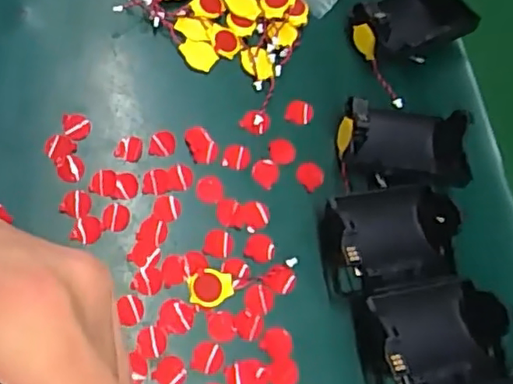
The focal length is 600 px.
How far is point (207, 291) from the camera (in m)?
0.323
